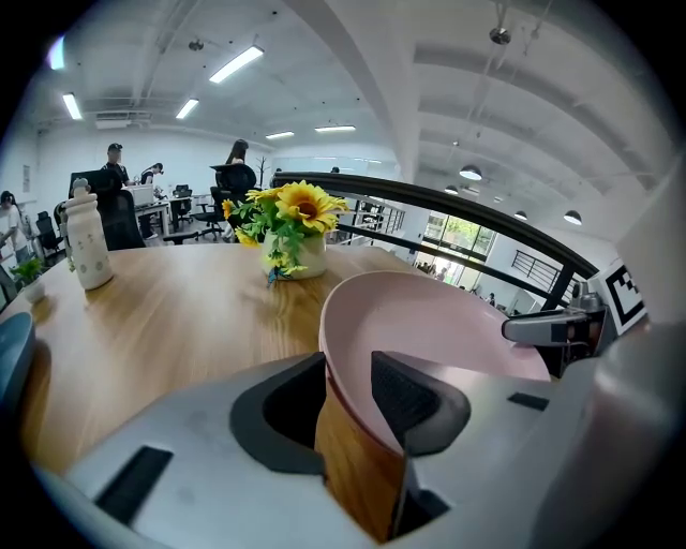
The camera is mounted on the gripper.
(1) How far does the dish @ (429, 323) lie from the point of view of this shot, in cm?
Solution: around 18.8 centimeters
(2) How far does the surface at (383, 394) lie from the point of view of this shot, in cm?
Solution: around 8.0 centimeters
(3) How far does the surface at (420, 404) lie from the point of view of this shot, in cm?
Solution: around 5.5 centimeters
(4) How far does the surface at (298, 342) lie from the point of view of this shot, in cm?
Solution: around 16.4 centimeters
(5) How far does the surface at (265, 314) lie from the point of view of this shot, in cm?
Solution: around 19.0 centimeters
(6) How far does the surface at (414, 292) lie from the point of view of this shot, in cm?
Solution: around 20.5 centimeters
